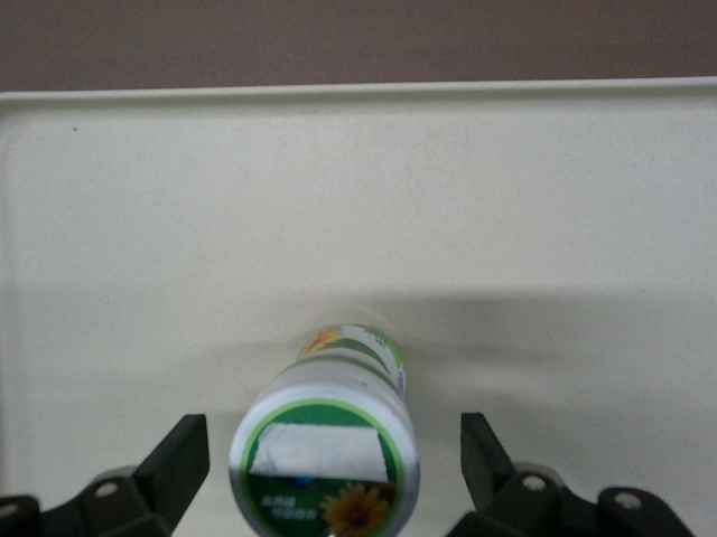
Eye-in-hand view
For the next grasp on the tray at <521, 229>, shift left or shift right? From what I can see, right.
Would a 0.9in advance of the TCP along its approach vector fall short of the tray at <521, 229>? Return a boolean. true
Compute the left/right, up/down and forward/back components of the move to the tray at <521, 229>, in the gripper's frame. It's 3.2in to the right, 2.6in up and 1.9in forward in the gripper's frame.
